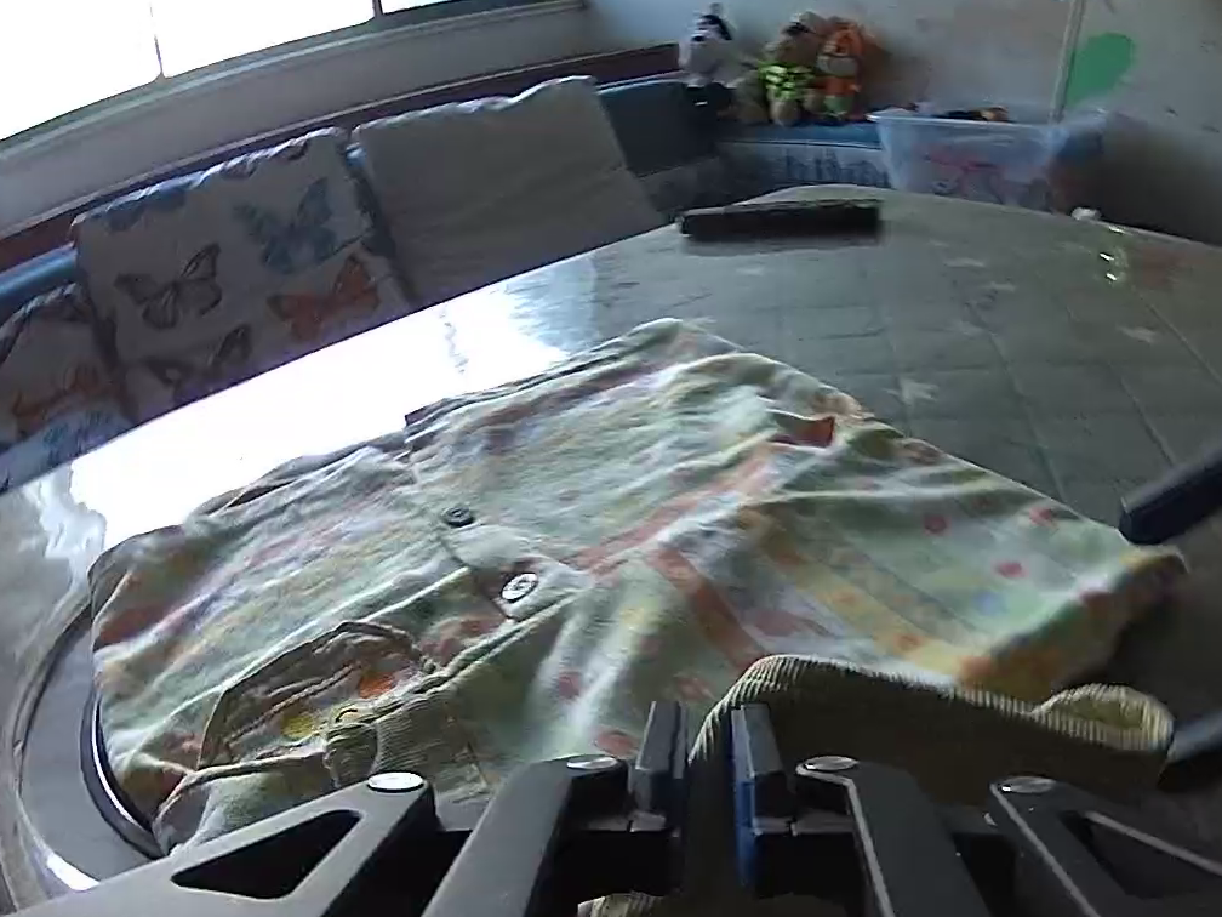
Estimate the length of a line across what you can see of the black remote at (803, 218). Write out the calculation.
True span ≈ 16.1 cm
Endpoints: (679, 223), (879, 215)
Span in the image = √((879 - 679)² + (223 - 215)²) = 200 px
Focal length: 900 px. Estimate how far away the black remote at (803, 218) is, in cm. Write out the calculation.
Distance from the camera = focal length × true span / span in the image = 900 × 16.1 / 200 = 72.5 cm
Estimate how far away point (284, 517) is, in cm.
37.8
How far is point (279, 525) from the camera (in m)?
0.373
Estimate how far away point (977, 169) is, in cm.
158.8
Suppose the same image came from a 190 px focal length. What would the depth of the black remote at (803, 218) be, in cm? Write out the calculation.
Distance from the camera = focal length × true span / span in the image = 190 × 16.1 / 200 = 15.3 cm
